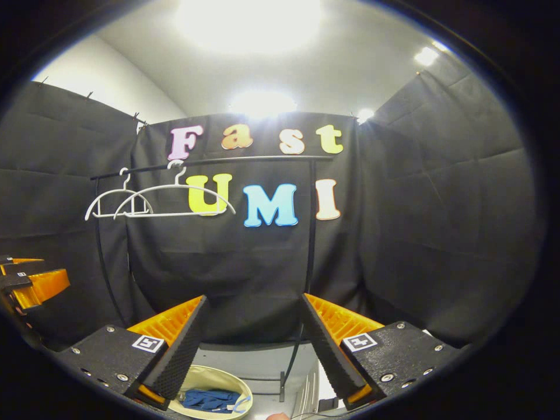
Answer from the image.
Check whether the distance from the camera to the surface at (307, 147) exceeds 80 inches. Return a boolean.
False
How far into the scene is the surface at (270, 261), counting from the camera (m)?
I'd say 1.168 metres.
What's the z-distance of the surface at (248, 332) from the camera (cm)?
About 107.3 centimetres.
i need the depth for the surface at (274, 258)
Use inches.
Around 46.2 inches.
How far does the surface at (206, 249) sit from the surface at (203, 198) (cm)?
Just about 37.5 centimetres.
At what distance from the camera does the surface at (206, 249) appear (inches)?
Roughly 43.0 inches.
